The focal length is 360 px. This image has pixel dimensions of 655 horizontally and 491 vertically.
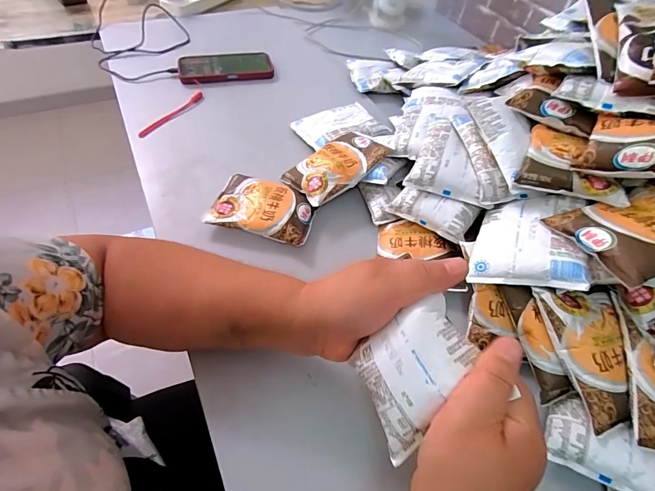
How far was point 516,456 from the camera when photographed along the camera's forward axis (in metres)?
0.20

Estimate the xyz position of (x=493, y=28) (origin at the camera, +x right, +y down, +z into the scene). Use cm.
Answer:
(38.0, -49.6, 82.0)

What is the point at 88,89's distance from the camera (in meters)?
1.79

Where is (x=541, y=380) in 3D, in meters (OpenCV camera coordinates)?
(0.188, 0.119, 0.316)

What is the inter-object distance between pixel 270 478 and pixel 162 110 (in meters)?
0.54

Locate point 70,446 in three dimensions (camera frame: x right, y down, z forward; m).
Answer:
(-0.166, 0.130, 0.231)

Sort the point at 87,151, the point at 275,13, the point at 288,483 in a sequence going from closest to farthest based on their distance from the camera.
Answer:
the point at 288,483 → the point at 275,13 → the point at 87,151

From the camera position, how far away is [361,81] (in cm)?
66.0

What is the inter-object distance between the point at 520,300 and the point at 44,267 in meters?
0.40

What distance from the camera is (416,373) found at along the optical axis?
0.24 m

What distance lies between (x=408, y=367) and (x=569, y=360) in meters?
0.17

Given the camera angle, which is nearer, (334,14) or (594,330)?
(594,330)

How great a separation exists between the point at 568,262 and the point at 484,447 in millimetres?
191

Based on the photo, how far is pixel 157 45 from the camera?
709 millimetres

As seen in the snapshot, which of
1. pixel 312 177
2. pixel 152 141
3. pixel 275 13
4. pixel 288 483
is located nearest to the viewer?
pixel 288 483

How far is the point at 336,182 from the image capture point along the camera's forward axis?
445 mm

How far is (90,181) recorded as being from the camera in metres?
1.68

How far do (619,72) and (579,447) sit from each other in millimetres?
329

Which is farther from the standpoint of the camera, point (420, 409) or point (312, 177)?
point (312, 177)

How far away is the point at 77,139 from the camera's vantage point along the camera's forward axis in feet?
5.54

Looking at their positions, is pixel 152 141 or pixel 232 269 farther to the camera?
pixel 152 141

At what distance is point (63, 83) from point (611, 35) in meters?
2.23

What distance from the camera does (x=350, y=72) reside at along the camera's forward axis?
2.217 ft
